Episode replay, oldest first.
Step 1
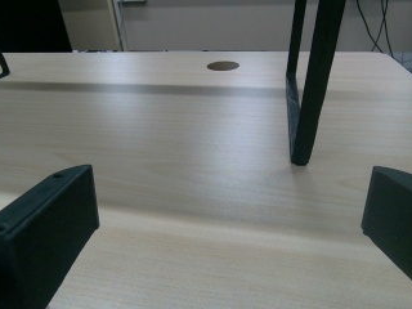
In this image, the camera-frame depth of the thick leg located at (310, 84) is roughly 15.5cm.
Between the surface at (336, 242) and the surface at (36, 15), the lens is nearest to the surface at (336, 242).
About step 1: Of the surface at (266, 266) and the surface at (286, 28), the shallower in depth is the surface at (266, 266).
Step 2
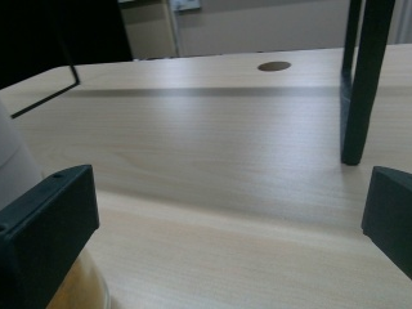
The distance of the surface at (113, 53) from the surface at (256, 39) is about 81.4cm.
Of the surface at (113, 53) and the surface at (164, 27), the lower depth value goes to the surface at (113, 53).
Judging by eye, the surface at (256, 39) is 163.8cm from the camera.
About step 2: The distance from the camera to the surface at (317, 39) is 148.7cm.
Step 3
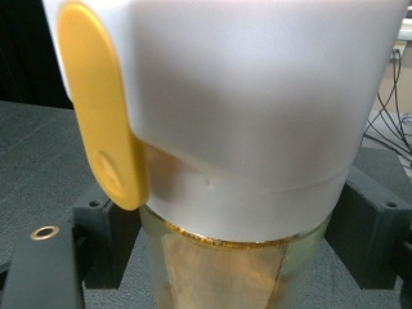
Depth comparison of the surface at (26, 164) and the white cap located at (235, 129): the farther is the surface at (26, 164).
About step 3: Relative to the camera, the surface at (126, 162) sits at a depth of 5.3cm.
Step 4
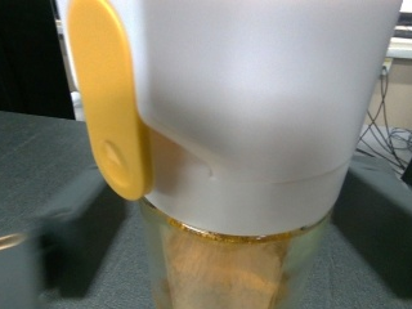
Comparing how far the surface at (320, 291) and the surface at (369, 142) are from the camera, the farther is the surface at (369, 142).
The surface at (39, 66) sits 120.2cm from the camera.
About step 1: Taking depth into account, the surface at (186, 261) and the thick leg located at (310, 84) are 11.5cm apart.
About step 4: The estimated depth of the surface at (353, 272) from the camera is 15.9cm.
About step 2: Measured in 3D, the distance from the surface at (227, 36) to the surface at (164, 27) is 38.3cm.
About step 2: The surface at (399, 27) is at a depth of 124.6cm.
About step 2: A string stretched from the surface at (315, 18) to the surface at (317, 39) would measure 10.4cm.
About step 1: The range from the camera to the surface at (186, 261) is 13.6cm.
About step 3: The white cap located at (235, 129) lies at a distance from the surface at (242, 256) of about 3.2cm.
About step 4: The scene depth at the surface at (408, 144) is 140.4cm.
